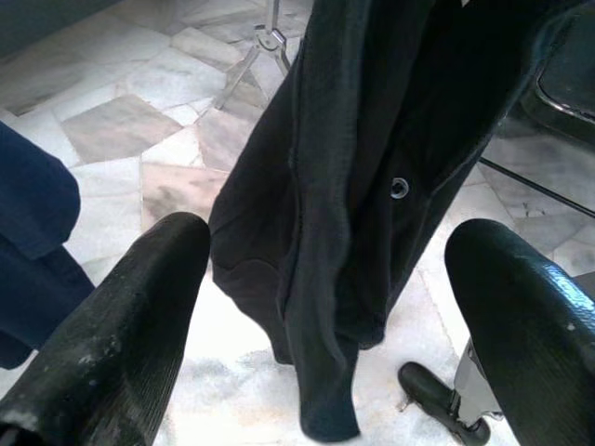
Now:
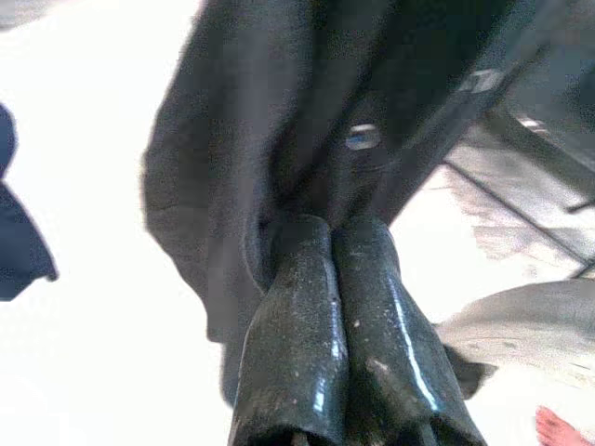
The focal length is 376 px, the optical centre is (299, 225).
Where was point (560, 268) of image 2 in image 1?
out of view
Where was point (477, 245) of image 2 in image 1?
hidden
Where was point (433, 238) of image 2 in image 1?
hidden
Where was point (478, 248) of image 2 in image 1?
hidden
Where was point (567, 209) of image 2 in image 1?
out of view
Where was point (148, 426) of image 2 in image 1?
out of view
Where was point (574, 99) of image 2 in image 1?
out of view
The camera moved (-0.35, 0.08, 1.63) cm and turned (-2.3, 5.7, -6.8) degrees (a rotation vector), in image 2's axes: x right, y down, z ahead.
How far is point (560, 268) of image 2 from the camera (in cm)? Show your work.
In image 1: out of view, so can't triangulate
Estimated depth: about 100.5 cm
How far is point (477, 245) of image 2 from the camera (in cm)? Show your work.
In image 1: hidden, so can't triangulate
Estimated depth: about 97.3 cm
